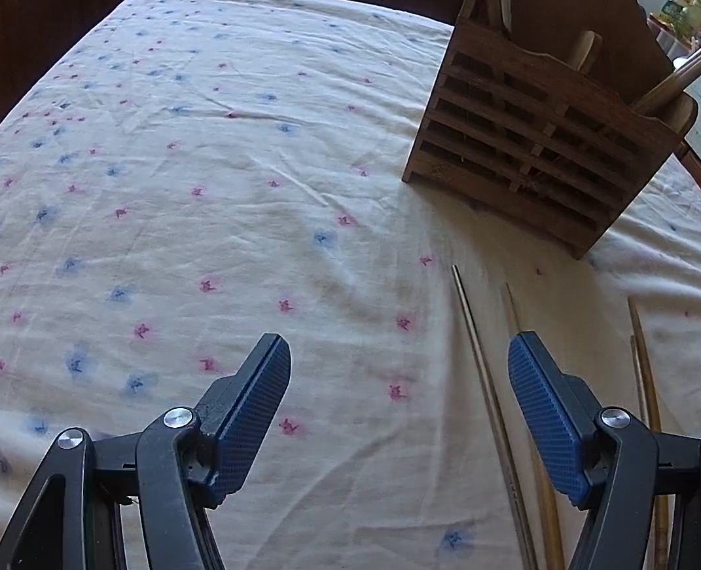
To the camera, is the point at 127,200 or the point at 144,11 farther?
the point at 144,11

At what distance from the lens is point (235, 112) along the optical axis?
25.6cm

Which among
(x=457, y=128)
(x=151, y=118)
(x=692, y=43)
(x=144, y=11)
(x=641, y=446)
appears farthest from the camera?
(x=692, y=43)

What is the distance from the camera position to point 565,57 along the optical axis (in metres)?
0.197

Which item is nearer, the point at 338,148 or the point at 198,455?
the point at 198,455

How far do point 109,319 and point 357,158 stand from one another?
0.584 feet

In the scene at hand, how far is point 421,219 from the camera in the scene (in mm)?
235

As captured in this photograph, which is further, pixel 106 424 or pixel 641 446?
pixel 106 424

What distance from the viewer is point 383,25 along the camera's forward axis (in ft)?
1.292

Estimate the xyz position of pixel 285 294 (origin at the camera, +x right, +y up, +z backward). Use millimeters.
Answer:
(-31, -5, -190)

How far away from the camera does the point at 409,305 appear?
0.200 m

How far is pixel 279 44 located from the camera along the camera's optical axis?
0.325 metres

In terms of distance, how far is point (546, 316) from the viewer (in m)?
0.213

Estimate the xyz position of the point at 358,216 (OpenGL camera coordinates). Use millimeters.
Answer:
(4, 38, -226)

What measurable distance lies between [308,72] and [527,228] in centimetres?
21.7

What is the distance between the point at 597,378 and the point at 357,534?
0.509 ft

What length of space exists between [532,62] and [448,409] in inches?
6.84

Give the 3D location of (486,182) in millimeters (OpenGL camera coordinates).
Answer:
(83, 62, -232)

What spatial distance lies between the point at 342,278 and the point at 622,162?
171 mm

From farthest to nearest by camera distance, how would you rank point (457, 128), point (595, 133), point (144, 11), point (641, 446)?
point (144, 11)
point (457, 128)
point (595, 133)
point (641, 446)

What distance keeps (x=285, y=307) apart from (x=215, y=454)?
0.370 ft

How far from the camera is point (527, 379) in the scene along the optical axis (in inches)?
3.90

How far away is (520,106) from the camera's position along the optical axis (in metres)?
0.186
